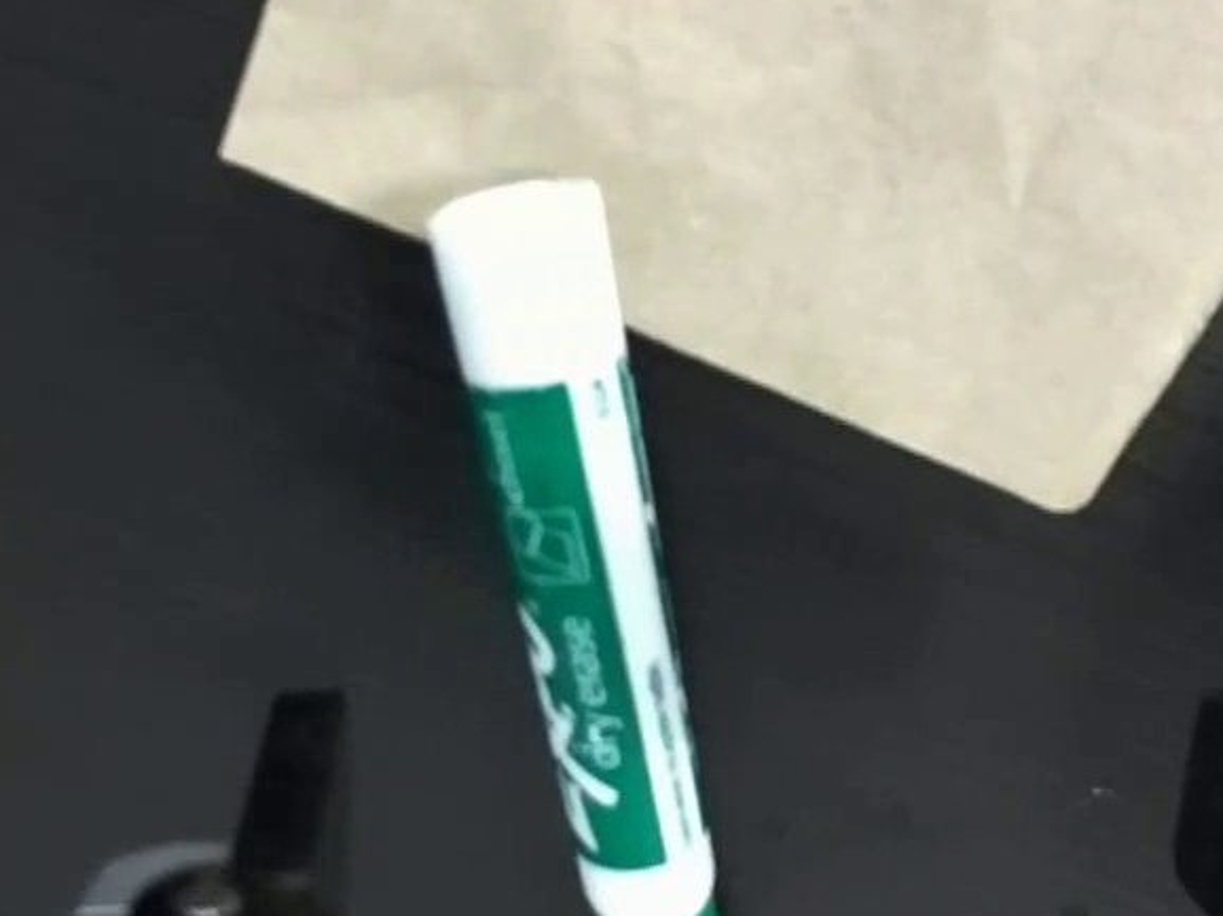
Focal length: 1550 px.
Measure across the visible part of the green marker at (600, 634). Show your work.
Real size ≈ 1.6 cm
Opposite edges: (530, 651), (668, 619)
Apparent size = √((668 − 530)² + (651 − 619)²) = 142 px
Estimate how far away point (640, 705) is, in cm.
17.6
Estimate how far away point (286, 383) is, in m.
0.184
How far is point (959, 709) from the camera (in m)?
0.201
